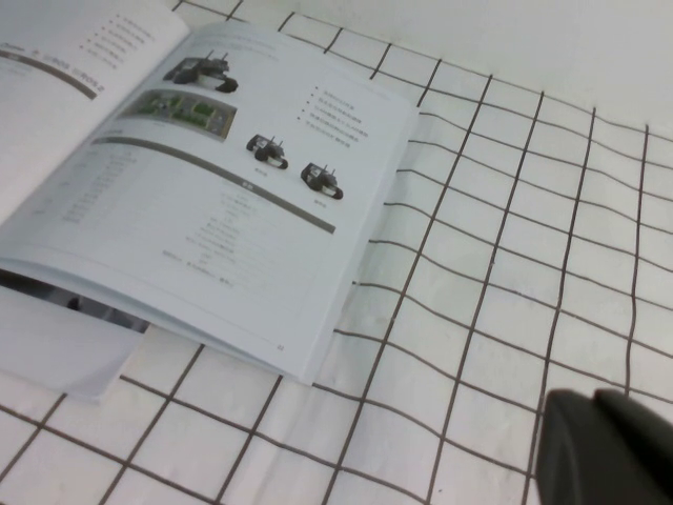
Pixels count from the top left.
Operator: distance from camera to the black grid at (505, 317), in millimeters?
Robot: 398 millimeters
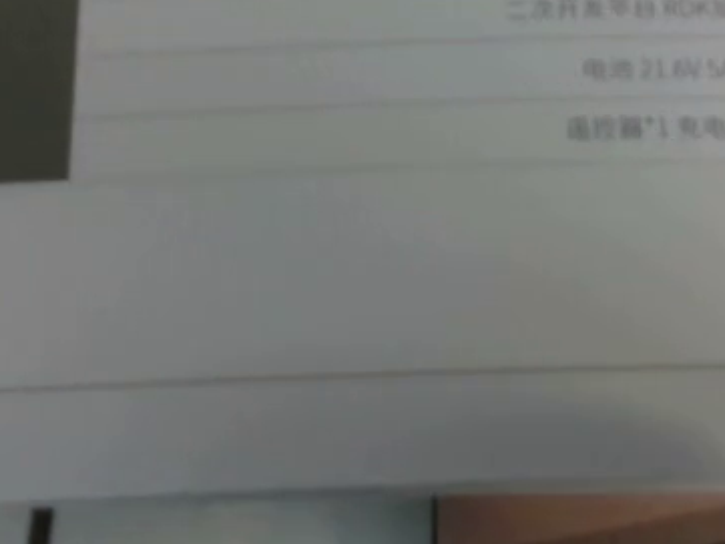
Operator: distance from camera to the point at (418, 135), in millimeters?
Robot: 146 millimeters
